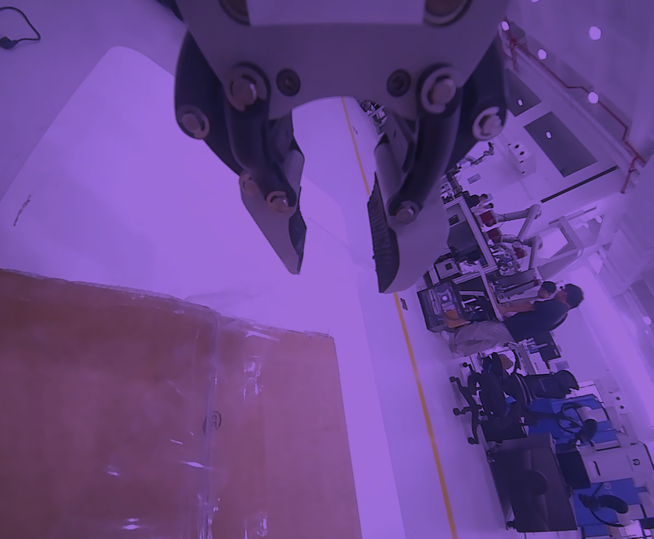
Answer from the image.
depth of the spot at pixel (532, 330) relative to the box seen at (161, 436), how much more 2.41m
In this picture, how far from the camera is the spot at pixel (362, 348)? 0.58m
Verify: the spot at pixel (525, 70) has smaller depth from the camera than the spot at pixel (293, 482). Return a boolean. false
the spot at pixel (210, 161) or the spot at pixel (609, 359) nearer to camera the spot at pixel (210, 161)
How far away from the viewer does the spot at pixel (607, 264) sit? 4.29m
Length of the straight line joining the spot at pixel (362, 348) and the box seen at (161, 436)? 0.50m
